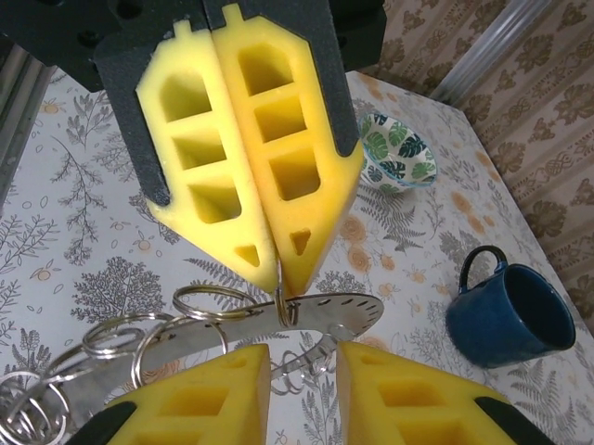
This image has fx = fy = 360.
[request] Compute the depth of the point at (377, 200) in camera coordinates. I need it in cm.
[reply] 47.0 centimeters
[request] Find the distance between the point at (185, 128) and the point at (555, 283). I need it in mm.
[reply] 640 millimeters
